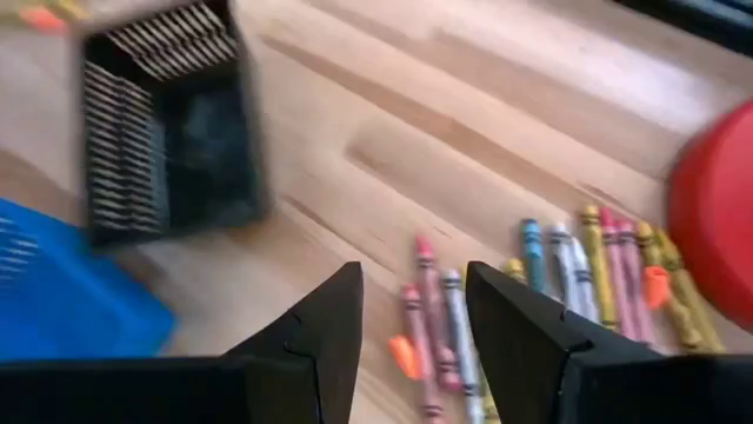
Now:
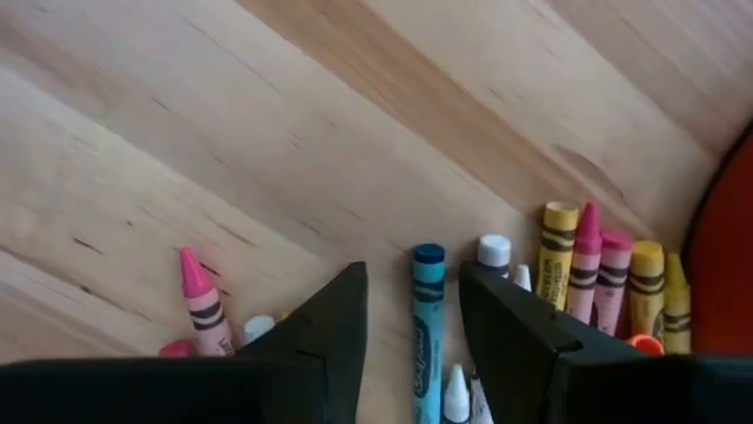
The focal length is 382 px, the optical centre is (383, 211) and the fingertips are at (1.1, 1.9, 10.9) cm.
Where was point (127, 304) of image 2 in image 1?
[385, 264]
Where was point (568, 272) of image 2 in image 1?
[600, 236]
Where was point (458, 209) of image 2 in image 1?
[539, 211]
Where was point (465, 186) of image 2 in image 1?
[541, 201]
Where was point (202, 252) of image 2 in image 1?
[425, 237]
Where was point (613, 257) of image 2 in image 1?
[622, 227]
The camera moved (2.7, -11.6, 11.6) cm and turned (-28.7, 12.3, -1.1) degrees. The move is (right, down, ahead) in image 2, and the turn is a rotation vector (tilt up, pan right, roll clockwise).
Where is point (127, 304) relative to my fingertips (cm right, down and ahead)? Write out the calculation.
In image 1: (385, 264)
Lens distortion: small
Corrected for the turn = (385, 264) rotated by (28.7, -12.3, 1.1) degrees = (298, 63)
Shift in y = 63 - 304 = -241 px
Pixels from centre = 63 - 211 = -148 px
Depth = (focal length * move down - pixels from centre * move ahead) / shift = (382 * (-11.6) - (-148) * 11.6) / (-241) = (-4431.2 - (-1716.8)) / (-241) = -2714.4 / (-241) = 11.3 cm
Right of the camera = (x - centre x) * depth / focal length = (127 - 383) * 11.3 / 382 = -7.6 cm
Down from the camera = (y - centre y) * depth / focal length = (304 - 211) * 11.3 / 382 = 2.8 cm
From the fingertips = (right, down, depth) - fingertips = (-7.6, 2.8, 11.3) - (1.1, 1.9, 10.9) = (-8.7, 0.9, 0.4) cm
Is that point where the fingertips would close? no
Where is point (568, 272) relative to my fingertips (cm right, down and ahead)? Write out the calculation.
In image 1: (600, 236)
Lens distortion: small
Corrected for the turn = (600, 236) rotated by (28.7, -12.3, 1.1) degrees = (516, 44)
Shift in y = 44 - 272 = -228 px
Pixels from centre = 44 - 211 = -167 px
Depth = (focal length * move down - pixels from centre * move ahead) / shift = (382 * (-11.6) - (-167) * 11.6) / (-228) = (-4431.2 - (-1937.2)) / (-228) = -2494 / (-228) = 10.9 cm
Right of the camera = (x - centre x) * depth / focal length = (568 - 383) * 10.9 / 382 = 5.3 cm
Down from the camera = (y - centre y) * depth / focal length = (272 - 211) * 10.9 / 382 = 1.7 cm
From the fingertips = (right, down, depth) - fingertips = (5.3, 1.7, 10.9) - (1.1, 1.9, 10.9) = (4.2, -0.2, 0.0) cm
Is that point where the fingertips would close? maybe
